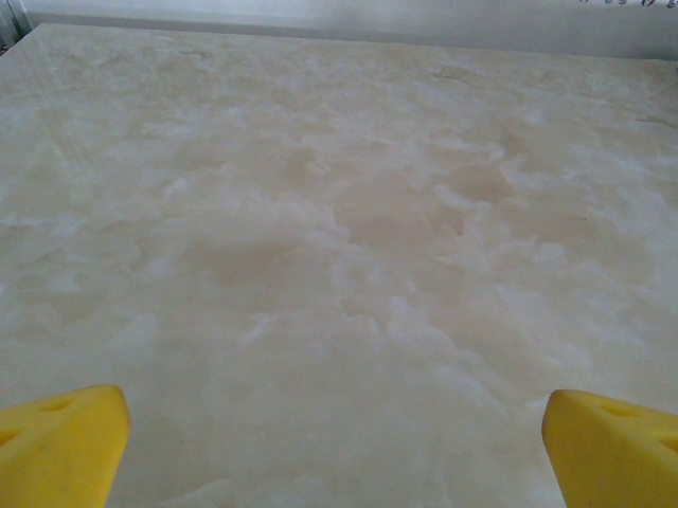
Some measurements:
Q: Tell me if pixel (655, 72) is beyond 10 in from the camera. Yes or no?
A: Yes.
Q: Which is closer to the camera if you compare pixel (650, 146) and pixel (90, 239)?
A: pixel (90, 239)
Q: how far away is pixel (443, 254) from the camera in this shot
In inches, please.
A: 8.4
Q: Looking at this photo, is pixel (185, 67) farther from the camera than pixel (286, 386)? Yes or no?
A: Yes.
